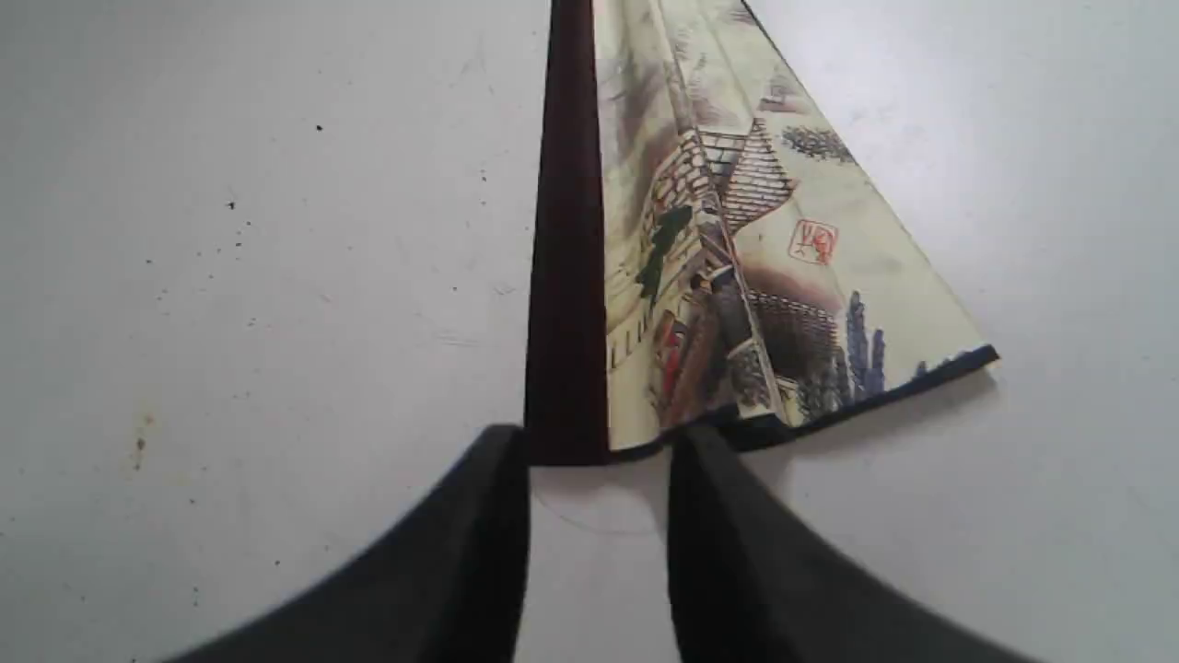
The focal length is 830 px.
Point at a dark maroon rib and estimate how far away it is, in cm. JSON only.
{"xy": [566, 415], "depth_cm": 28.2}
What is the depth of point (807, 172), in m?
0.290
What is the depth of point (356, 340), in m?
0.322
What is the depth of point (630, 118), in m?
0.308
